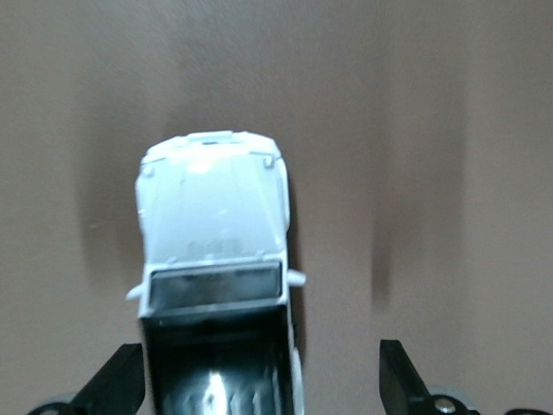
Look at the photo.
Input: For alignment with the white jeep toy at pixel x=214, y=215, what lateral step should the arm take?
Output: left by 1.5cm
Input: Looking through the gripper camera, what's the vertical distance between the gripper's aim line and the white jeep toy at pixel x=214, y=215?
Output: up by 5.9cm
